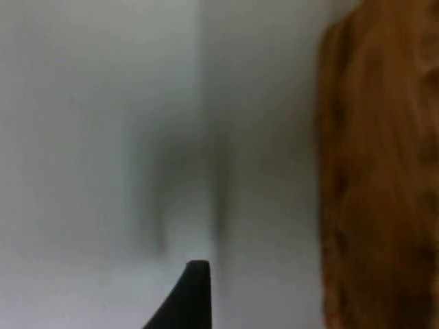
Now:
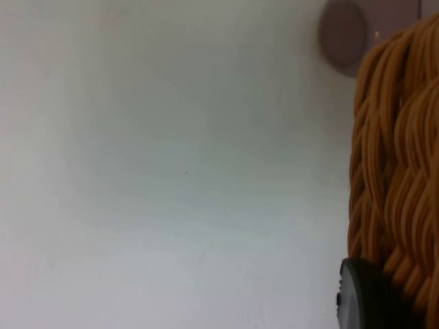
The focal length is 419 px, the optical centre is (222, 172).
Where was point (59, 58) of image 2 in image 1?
out of view
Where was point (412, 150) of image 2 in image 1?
moved
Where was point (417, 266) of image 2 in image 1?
on the gripper
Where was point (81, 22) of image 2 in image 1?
out of view
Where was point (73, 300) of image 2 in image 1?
out of view
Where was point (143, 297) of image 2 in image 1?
out of view
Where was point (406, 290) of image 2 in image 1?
on the gripper
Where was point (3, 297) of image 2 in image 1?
out of view
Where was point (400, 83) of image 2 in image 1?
moved
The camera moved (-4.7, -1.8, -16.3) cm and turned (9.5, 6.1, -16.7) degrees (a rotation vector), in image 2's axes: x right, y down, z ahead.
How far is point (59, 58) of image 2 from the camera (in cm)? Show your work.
Same point in image 1: out of view, so can't triangulate
Estimated depth ≈ 23.8 cm
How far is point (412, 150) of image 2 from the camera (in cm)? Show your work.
Same point in image 1: it moved, so can't triangulate
Estimated depth ≈ 8.9 cm
